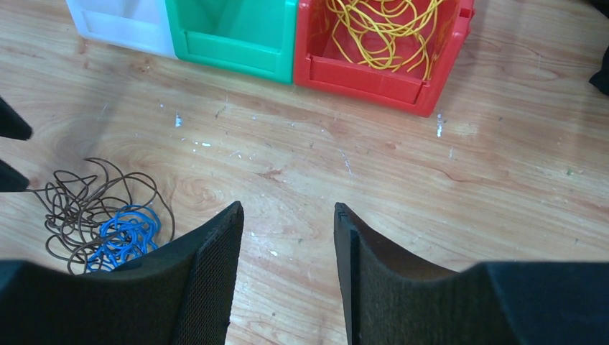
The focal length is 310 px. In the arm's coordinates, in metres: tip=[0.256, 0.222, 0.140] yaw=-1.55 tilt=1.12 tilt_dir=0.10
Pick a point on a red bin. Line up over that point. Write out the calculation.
Red bin: pixel (398, 89)
Where the gripper would land: (318, 228)
Error right in the picture ≈ 0.070 m
Error up in the picture ≈ 0.107 m
Picture right, in the arm's axes = (cos(yaw), sin(yaw)) = (cos(-1.55), sin(-1.55)) = (0.021, -1.000)
Picture up, in the arm's axes = (-sin(yaw), cos(yaw)) = (1.000, 0.021)
Move = error right × picture right + error up × picture up = 0.070 × (0.021, -1.000) + 0.107 × (1.000, 0.021) = (0.108, -0.068) m
Target = tip + move = (0.256, 0.222) + (0.108, -0.068) = (0.364, 0.154) m
Distance to move = √(0.108² + (-0.068)²) = 0.128 m
Lined up to begin with (within 0.02 m)? 0.128 ≥ 0.02, so no
